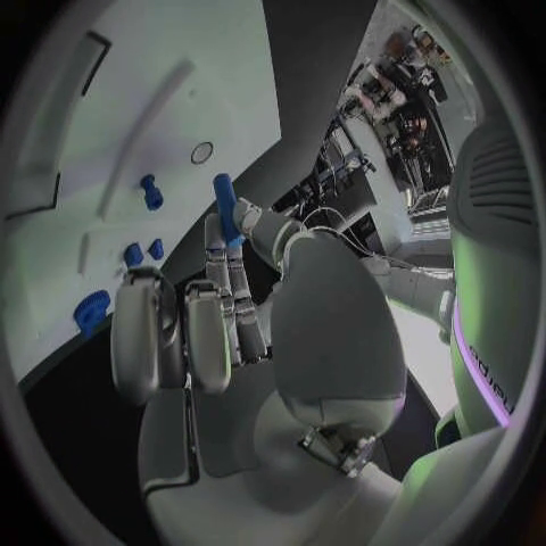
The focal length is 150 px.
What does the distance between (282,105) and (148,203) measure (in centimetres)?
15.7

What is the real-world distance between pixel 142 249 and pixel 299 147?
12.24 inches

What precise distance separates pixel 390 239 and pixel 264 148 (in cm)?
350.6

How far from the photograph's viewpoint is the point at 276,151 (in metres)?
0.23

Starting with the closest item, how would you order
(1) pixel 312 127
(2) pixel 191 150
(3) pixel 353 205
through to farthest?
1. (2) pixel 191 150
2. (1) pixel 312 127
3. (3) pixel 353 205

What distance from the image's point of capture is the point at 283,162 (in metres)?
0.29

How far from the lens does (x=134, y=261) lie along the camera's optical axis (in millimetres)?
130

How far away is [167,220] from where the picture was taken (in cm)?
16.2

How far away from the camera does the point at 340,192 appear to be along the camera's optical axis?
4.585 ft

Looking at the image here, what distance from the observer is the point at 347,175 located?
4.386 ft

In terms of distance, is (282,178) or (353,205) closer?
(282,178)

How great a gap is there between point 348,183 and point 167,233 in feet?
5.42

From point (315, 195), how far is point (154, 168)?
808 mm

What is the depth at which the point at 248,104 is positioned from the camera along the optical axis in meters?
0.10

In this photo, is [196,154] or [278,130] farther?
[278,130]

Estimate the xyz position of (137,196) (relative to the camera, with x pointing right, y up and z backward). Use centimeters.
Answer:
(-10.9, 5.1, -9.3)

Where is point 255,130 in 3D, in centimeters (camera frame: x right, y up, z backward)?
(-1.5, 12.9, -14.4)

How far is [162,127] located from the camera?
0.07 meters

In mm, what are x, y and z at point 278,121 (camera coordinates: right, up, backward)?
(11, 151, -155)

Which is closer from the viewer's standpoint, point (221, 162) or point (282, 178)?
point (221, 162)

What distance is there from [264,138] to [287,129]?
4.3cm

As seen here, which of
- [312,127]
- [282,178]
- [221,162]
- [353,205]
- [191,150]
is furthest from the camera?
[353,205]

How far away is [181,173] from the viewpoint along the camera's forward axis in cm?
11.7
